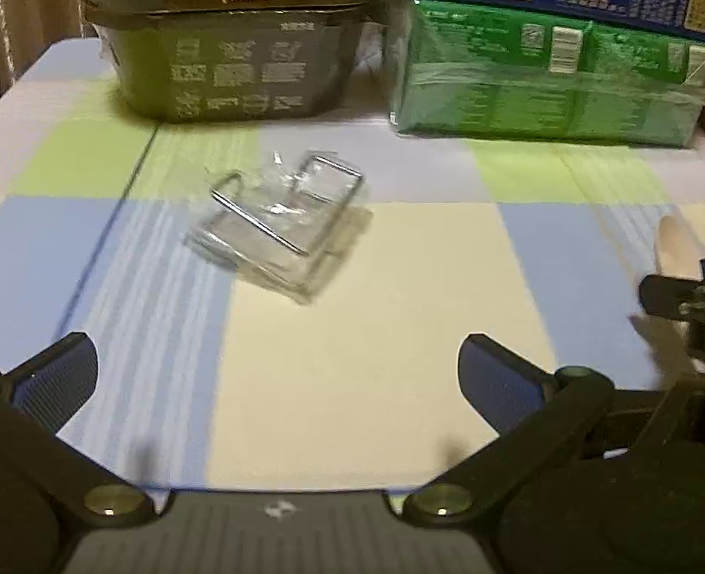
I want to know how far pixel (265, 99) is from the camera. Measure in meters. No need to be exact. about 0.35 meters
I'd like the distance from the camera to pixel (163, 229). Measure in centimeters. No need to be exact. about 27 centimeters
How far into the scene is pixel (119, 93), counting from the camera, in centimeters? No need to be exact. about 38 centimeters
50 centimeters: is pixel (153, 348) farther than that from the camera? no
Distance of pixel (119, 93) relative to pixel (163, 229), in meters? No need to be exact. about 0.18 meters
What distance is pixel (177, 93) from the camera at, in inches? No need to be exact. about 13 inches
